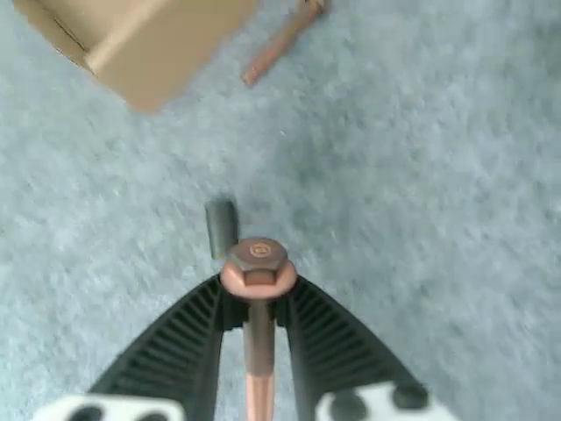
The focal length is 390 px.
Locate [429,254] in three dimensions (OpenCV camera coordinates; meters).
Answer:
(0.088, 0.026, 0.233)

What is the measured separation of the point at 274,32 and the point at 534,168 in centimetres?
18.2

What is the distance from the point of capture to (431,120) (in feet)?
0.797

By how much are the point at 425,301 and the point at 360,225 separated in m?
0.057

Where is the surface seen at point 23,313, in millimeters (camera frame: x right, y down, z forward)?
(-174, 70, 270)

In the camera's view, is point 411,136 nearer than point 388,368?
No

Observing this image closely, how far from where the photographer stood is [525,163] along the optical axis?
231 mm

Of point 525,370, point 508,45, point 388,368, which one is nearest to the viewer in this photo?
point 388,368

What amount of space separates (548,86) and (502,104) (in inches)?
1.11

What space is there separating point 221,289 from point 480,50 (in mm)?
226

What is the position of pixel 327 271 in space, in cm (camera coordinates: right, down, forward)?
(2.9, 3.7, 24.0)

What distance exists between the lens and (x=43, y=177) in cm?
28.3

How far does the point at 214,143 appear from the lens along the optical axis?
0.867 ft

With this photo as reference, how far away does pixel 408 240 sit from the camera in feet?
0.773

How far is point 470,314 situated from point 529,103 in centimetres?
12.9

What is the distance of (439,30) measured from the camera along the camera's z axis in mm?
249

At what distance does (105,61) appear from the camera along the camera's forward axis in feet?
0.688

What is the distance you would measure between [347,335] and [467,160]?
181 millimetres

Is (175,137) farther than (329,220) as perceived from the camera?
Yes

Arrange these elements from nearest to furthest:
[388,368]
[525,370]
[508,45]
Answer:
[388,368] < [525,370] < [508,45]

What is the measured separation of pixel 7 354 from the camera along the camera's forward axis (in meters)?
0.267

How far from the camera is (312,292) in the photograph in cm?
11.3

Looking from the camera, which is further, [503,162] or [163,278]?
[163,278]
